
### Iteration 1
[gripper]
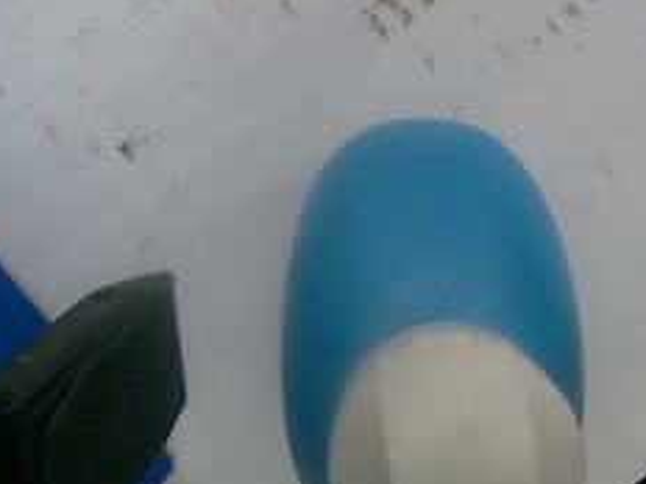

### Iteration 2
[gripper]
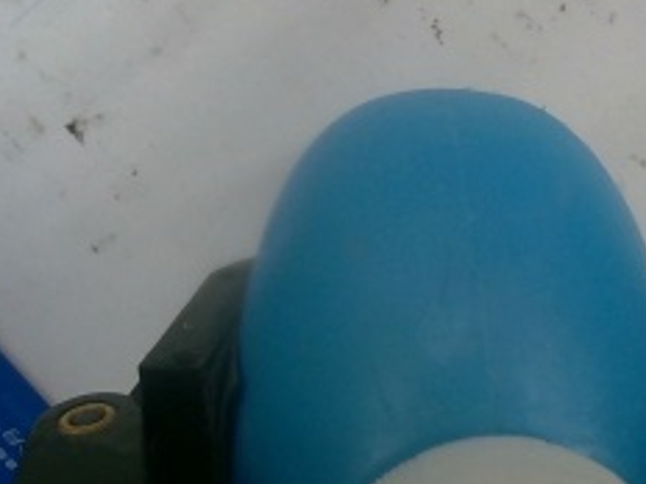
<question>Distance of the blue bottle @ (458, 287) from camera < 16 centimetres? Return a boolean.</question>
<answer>True</answer>
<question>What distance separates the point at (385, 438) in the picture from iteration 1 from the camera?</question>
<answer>About 7.1 centimetres</answer>
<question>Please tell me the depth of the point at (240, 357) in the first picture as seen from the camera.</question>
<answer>About 26.7 centimetres</answer>
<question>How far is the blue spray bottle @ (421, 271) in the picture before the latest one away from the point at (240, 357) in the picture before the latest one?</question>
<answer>About 19.3 centimetres</answer>
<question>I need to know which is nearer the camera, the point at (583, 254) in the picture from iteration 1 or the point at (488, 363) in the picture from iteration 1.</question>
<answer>The point at (488, 363) in the picture from iteration 1</answer>
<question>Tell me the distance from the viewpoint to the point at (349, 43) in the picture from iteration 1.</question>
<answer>About 25.4 centimetres</answer>
